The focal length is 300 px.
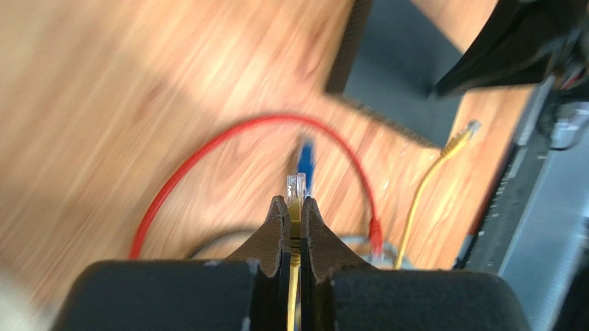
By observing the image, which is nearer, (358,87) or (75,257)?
(75,257)

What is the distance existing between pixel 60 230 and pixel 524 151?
0.601m

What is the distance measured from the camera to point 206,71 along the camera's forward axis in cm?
19.7

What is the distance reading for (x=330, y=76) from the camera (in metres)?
0.251

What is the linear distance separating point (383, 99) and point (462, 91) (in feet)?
0.240

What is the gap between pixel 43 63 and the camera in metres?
0.153

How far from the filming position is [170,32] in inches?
7.12

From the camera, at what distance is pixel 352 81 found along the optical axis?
23.5cm

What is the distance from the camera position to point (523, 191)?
0.509 m

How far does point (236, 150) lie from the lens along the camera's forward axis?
0.219 metres

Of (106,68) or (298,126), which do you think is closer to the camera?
(106,68)

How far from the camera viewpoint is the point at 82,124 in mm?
166

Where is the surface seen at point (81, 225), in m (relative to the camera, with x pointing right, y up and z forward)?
(-0.129, -0.034, 0.175)

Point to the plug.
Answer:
(296, 185)

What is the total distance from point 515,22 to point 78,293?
253 millimetres

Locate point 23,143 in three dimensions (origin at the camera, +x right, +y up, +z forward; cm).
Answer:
(-14.4, 1.3, 15.4)

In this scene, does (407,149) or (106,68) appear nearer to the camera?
(106,68)

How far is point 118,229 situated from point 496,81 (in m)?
0.306
